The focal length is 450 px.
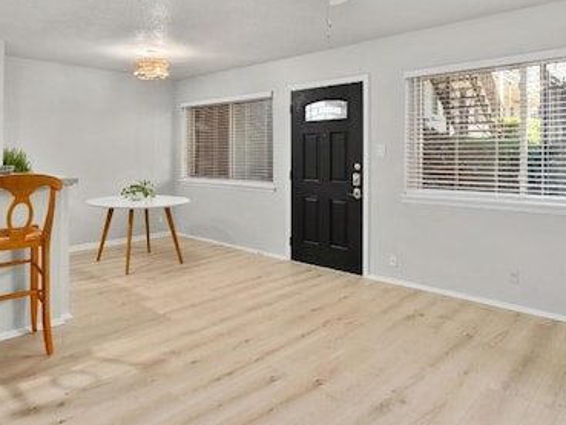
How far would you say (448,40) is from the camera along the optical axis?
4116 millimetres

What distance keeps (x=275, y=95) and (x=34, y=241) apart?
11.7 ft

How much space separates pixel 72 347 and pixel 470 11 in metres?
3.87

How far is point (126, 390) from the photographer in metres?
2.32

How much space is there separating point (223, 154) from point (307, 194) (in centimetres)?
156

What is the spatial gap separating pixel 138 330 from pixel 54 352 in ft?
1.92

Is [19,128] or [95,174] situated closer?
[19,128]

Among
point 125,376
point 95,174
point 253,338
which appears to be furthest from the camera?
point 95,174

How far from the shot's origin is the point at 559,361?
309 centimetres

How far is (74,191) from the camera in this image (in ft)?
17.7

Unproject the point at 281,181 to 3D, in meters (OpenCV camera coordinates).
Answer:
(-0.05, -0.38, 5.45)

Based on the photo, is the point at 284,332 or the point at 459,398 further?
the point at 284,332

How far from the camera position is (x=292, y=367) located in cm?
273

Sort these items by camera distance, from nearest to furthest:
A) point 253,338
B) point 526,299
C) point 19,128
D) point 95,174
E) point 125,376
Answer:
1. point 125,376
2. point 253,338
3. point 526,299
4. point 19,128
5. point 95,174

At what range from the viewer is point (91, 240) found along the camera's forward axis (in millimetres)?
5630

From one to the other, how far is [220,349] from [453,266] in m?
2.35

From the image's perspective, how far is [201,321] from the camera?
131 inches

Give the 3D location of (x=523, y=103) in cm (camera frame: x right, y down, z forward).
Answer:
(188, -89, 390)

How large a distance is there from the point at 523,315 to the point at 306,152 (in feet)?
8.16

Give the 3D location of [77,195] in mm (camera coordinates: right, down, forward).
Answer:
(-2648, -211, 5466)

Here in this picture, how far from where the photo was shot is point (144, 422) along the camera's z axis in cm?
207

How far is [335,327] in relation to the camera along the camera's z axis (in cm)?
338

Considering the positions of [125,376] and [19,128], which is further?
[19,128]
